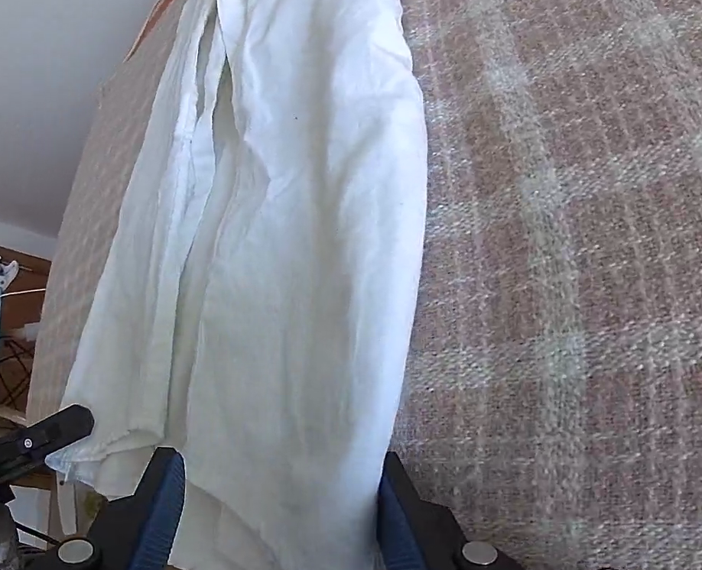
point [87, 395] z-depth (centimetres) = 22.6
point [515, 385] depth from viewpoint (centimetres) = 10.6
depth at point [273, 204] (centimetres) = 16.7
